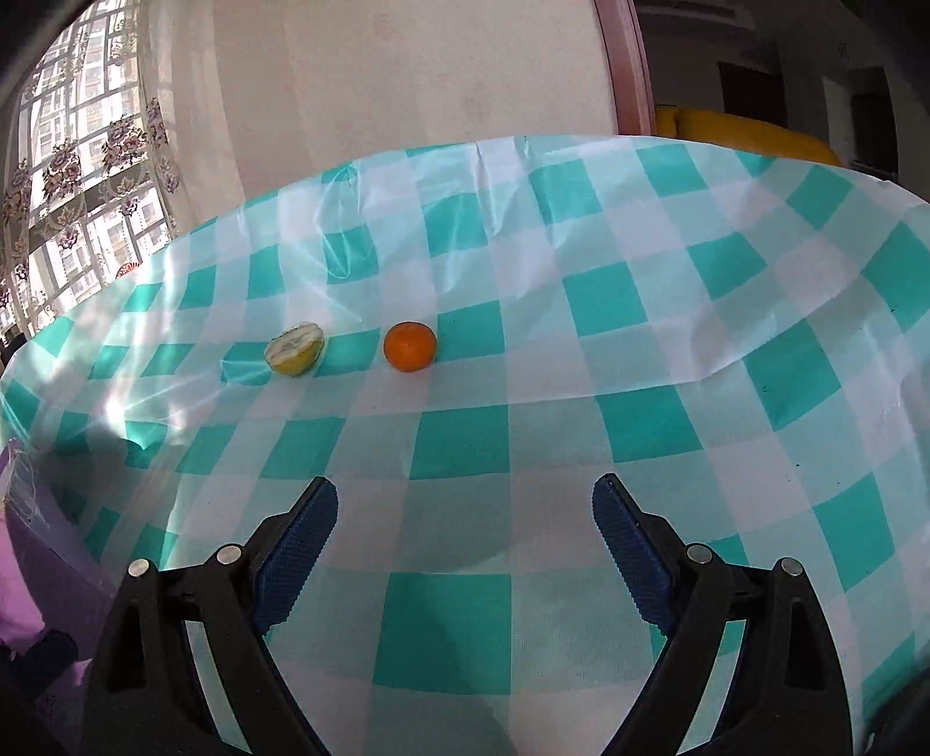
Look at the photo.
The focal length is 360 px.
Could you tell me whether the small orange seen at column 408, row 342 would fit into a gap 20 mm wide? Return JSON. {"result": false}
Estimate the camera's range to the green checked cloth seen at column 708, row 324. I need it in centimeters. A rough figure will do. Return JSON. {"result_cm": 22}
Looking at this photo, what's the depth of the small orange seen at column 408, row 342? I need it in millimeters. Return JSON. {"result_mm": 267}
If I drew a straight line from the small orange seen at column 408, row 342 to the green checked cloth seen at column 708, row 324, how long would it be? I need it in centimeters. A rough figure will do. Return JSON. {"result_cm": 23}
